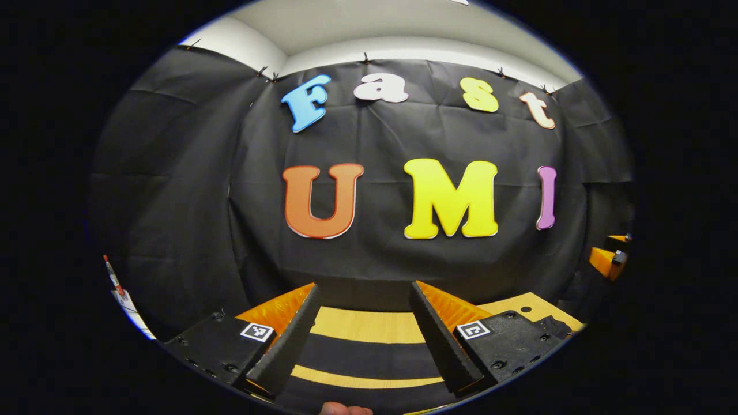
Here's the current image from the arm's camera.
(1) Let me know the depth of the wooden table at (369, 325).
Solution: Around 0.462 metres
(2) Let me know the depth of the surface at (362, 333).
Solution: Around 0.422 metres
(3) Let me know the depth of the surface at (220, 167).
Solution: Around 0.552 metres
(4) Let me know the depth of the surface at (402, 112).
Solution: Around 0.566 metres
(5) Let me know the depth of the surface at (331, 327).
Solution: Around 0.446 metres
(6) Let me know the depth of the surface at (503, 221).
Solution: Around 0.530 metres
